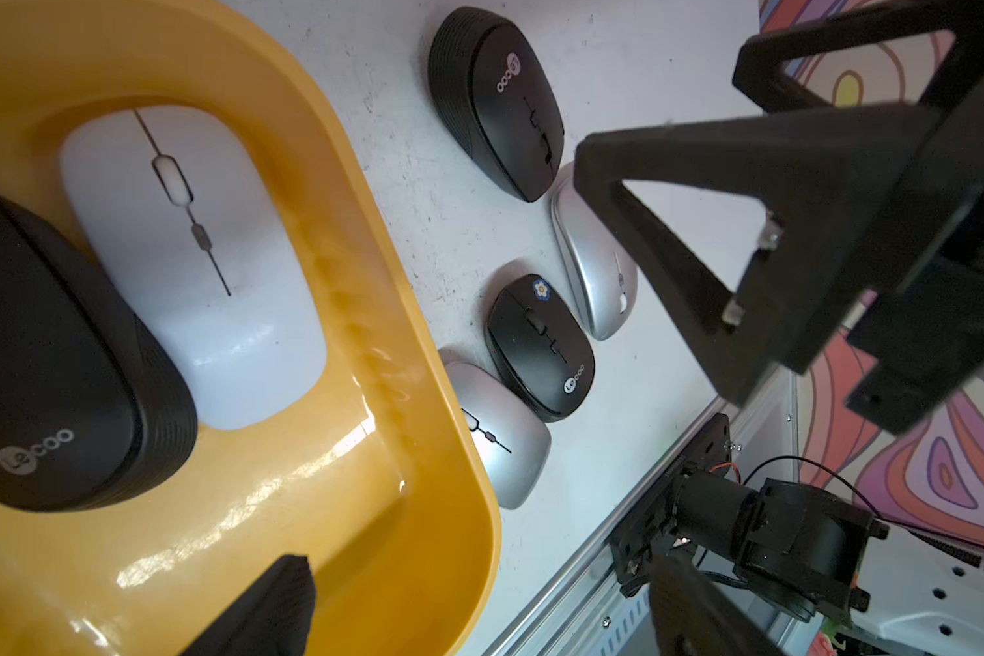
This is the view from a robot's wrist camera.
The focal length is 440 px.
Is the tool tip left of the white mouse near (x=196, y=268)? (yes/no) No
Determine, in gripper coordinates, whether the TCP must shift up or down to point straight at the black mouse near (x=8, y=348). Up
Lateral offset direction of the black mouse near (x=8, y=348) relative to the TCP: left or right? Left
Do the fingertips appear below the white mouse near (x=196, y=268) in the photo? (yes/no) Yes
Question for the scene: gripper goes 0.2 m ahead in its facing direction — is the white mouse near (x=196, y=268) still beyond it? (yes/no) No
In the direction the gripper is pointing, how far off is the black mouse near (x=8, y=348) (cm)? 4.4 cm
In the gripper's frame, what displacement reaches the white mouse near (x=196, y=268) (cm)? Left: 9.5 cm, then up: 4.0 cm, then forward: 7.9 cm
